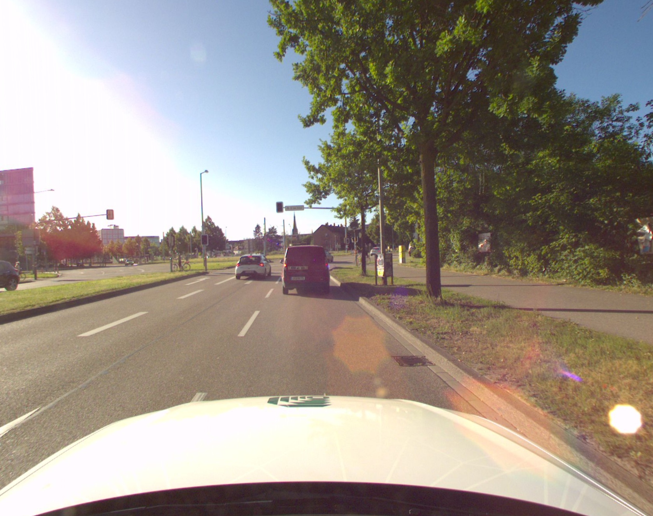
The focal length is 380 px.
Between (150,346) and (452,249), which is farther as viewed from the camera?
(452,249)

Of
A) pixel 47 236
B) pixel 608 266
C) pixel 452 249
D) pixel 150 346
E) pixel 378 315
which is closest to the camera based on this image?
pixel 150 346

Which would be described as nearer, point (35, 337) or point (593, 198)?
point (35, 337)

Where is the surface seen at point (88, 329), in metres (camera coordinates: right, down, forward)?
(-5.00, 1.47, 7.48)

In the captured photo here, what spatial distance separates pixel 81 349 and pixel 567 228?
1241cm

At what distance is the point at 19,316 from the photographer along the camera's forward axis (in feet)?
29.2

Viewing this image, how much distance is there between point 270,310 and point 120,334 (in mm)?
3812

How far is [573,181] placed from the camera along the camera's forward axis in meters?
11.4

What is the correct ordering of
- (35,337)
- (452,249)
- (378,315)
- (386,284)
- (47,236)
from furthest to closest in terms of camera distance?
(47,236), (452,249), (386,284), (378,315), (35,337)

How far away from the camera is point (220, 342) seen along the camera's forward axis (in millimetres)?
6365

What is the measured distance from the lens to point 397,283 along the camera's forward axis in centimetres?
1523

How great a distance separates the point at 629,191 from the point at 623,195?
31cm

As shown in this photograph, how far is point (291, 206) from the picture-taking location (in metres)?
34.9

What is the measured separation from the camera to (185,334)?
6971mm

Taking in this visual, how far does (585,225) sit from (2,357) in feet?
45.8

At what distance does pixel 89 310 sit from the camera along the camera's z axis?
403 inches

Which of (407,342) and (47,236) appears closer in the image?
(407,342)

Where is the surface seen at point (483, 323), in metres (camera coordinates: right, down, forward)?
(2.89, 1.20, 7.42)

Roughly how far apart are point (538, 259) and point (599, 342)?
27.1 ft

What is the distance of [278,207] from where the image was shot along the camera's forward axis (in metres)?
34.4

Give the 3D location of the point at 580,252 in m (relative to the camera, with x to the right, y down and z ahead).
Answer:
(6.99, -0.16, 11.23)

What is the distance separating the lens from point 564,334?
623cm

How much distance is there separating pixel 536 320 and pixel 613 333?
1357mm
